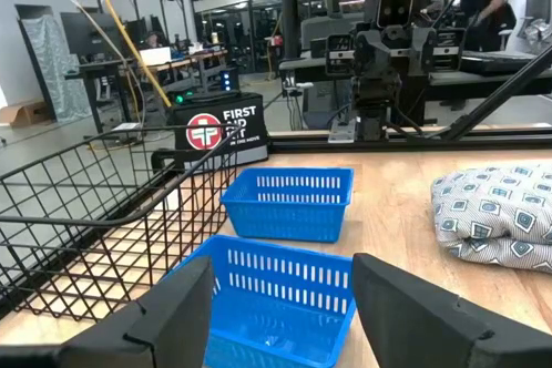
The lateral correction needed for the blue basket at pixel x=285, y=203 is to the right.
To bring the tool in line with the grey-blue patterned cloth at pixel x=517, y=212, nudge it right.
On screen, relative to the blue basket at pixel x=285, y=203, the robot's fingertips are lower.
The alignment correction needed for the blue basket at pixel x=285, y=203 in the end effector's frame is 2.8 centimetres right and 8.1 centimetres down.
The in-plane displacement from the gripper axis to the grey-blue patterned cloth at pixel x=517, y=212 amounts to 23.5 centimetres right and 6.4 centimetres down.
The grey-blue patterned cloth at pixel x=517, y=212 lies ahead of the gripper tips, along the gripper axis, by 21.0 centimetres.
